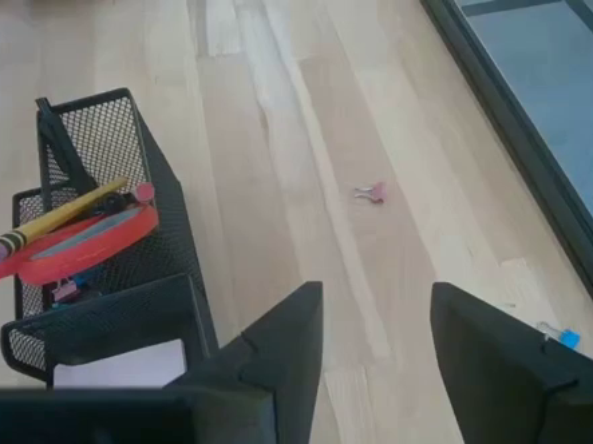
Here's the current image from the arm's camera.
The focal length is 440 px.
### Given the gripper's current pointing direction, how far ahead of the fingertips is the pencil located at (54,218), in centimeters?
8

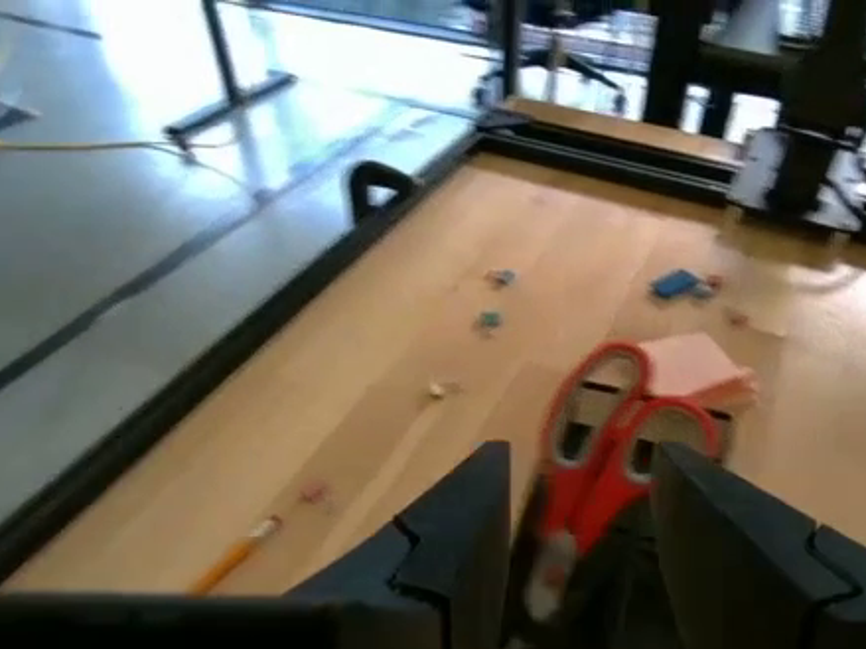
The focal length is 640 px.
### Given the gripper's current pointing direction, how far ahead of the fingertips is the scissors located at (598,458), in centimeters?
17

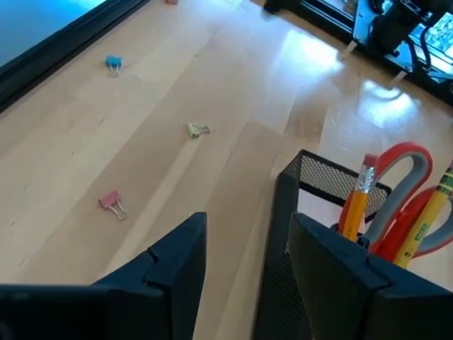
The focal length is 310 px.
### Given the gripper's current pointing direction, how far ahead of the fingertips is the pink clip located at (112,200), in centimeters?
13

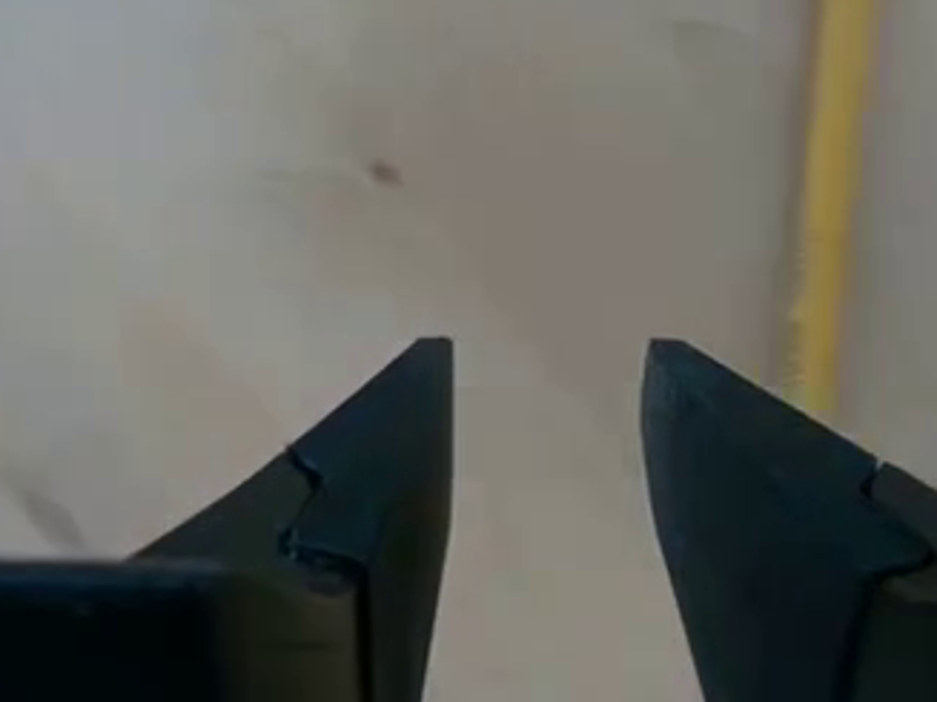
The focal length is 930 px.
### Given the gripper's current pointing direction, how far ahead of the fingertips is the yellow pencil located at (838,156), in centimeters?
5

